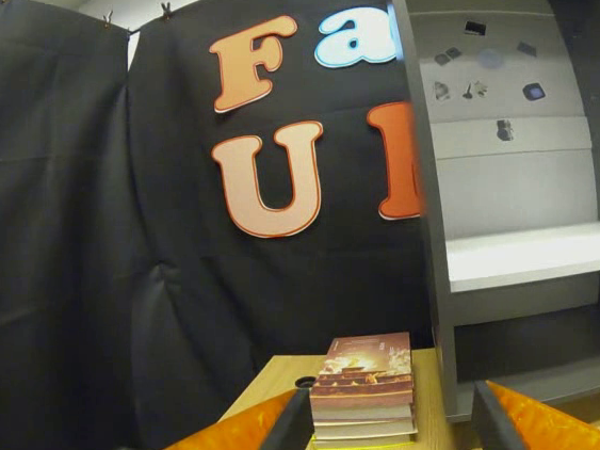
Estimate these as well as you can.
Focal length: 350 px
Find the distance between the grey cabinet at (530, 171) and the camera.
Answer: 53.6 cm.
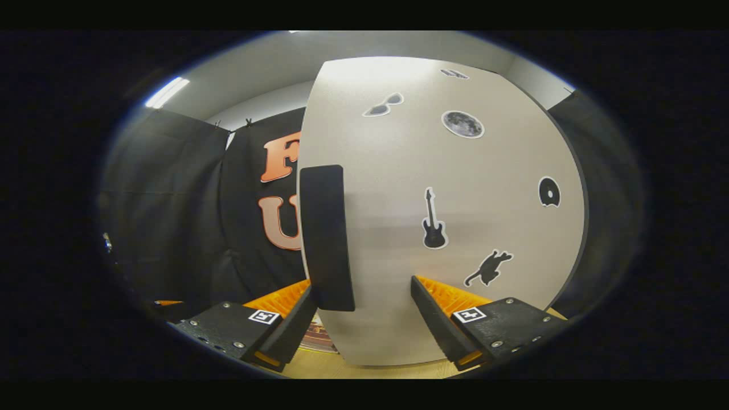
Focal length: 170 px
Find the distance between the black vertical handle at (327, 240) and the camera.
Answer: 12.8 cm.
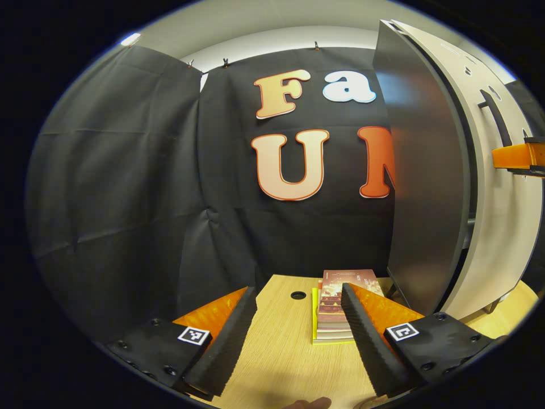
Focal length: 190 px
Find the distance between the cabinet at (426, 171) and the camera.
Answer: 25.6 cm.
